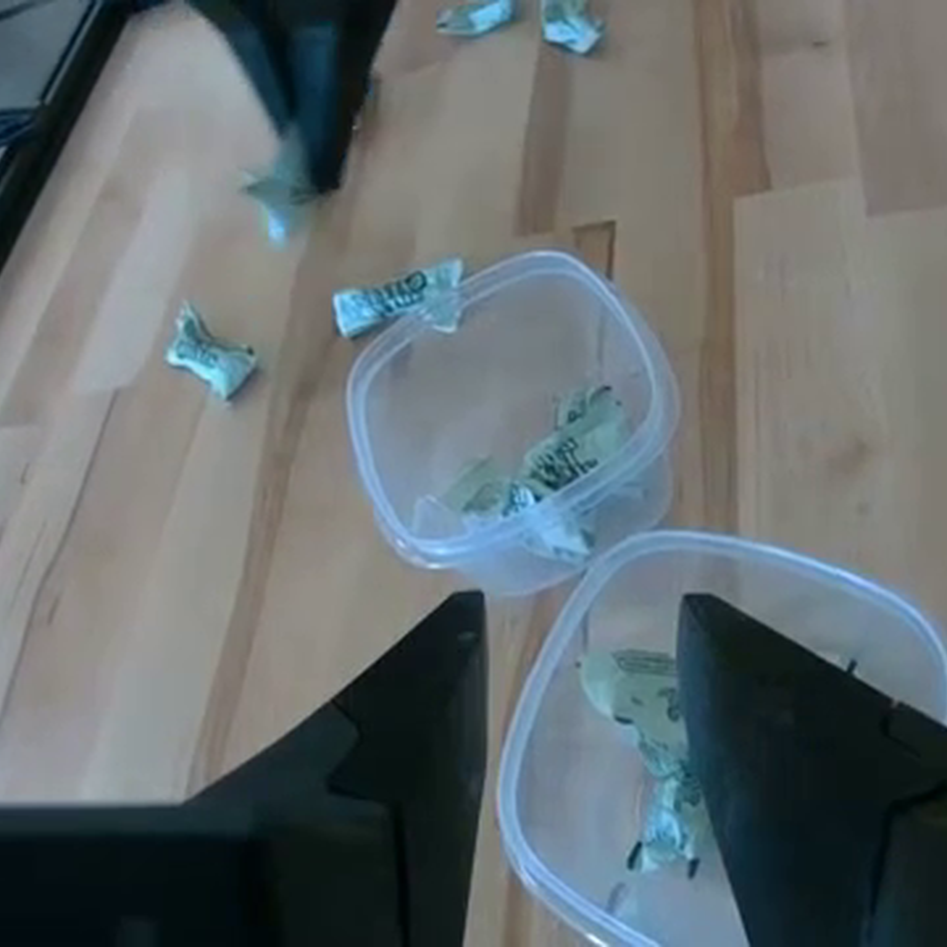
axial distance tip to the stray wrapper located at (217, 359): 254 mm
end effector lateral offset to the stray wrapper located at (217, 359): 132 mm left
